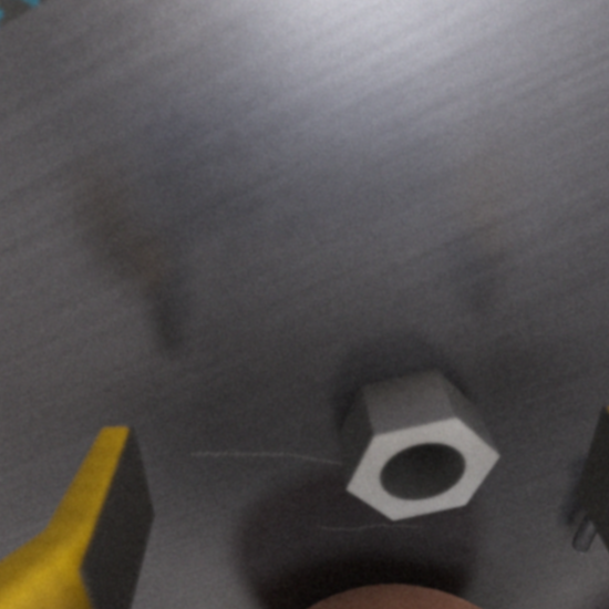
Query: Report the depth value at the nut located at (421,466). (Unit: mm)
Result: 116 mm
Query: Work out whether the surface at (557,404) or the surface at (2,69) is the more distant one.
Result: the surface at (557,404)
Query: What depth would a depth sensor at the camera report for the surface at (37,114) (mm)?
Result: 76 mm
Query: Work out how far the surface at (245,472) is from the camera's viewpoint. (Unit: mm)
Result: 121 mm
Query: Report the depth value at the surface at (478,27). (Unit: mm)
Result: 75 mm
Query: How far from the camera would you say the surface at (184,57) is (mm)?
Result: 74 mm
